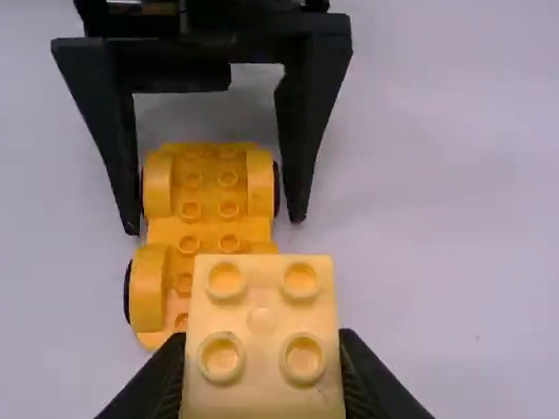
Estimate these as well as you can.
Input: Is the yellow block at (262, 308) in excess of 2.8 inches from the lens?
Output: Yes.
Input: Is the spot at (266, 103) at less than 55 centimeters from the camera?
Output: Yes.
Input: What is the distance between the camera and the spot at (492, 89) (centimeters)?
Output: Approximately 27.0 centimeters.
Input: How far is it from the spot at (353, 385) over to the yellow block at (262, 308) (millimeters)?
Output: Approximately 25 millimeters.
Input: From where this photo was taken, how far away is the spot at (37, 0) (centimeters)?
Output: Approximately 27.4 centimeters.
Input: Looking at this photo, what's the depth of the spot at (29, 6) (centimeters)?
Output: Approximately 27.0 centimeters.
